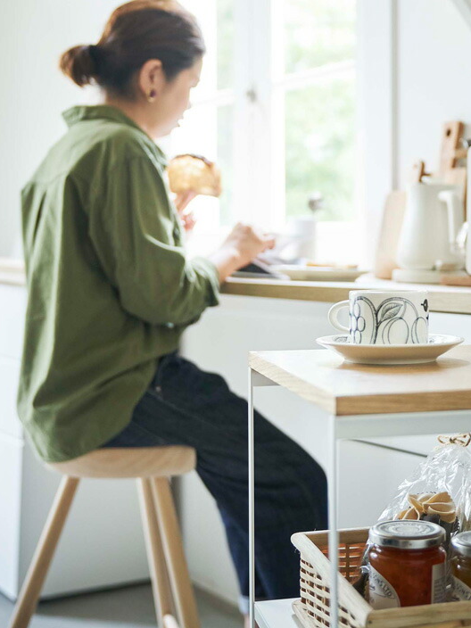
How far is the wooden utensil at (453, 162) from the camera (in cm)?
220.9
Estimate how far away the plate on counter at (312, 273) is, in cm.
216.8
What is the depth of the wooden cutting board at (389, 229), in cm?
225.6
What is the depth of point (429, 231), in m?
1.994
